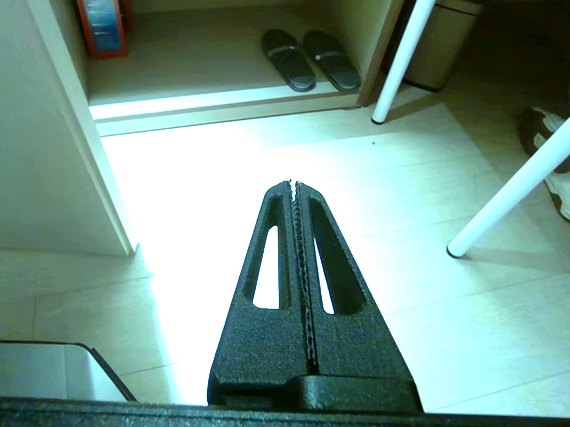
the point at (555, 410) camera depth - 78 centimetres
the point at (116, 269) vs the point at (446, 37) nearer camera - the point at (116, 269)
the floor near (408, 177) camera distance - 108 centimetres
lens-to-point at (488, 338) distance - 85 centimetres
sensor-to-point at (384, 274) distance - 91 centimetres
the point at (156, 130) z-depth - 107 centimetres
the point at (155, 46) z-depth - 116 centimetres
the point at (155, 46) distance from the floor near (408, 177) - 86 centimetres
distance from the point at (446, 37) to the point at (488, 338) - 86 centimetres
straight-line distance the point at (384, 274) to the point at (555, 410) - 41 centimetres
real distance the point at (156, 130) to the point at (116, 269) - 44 centimetres
